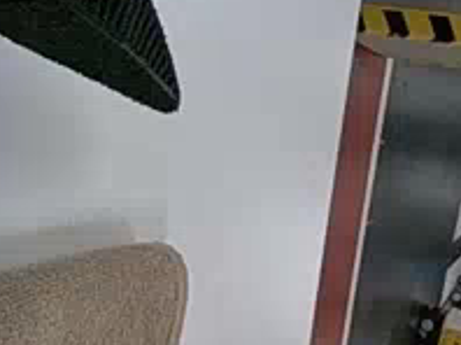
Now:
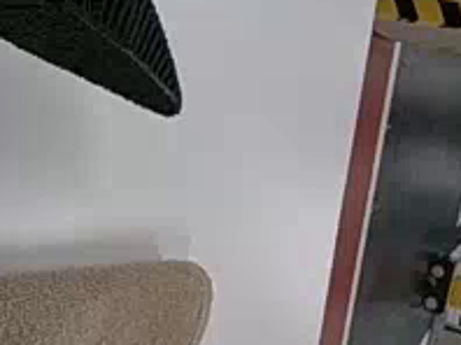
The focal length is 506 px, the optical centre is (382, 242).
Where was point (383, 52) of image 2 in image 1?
[374, 68]
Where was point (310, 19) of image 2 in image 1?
[292, 17]
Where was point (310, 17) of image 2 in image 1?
[292, 15]
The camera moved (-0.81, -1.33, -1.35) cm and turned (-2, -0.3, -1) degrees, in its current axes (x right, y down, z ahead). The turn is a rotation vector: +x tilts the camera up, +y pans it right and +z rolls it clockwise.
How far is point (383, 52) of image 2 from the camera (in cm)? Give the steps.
Same point in image 1: (374, 68)
Lens distortion: small
Without the rotation = (374, 68) rotated by (2, 0.3, 1) degrees = (380, 48)
Disparity in y = 48 − 52 = -4 px, too small to triangulate
Depth by eye ≈ 284.1 cm
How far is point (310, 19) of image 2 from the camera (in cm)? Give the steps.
Same point in image 1: (292, 17)
Lens distortion: small
Without the rotation = (292, 17) rotated by (2, 0.3, 1) degrees = (297, -6)
Disparity in y = -6 − 19 = -25 px
Pixels from centre = -6 − 242 = -248 px
Depth = (focal length × move down − pixels from centre × move ahead) / disparity = (506 × (-1.33) − (-248) × (-1.35)) / (-25) = (-672.98 − 334.8) / (-25) = -1007.78 / (-25) = 40.3 cm
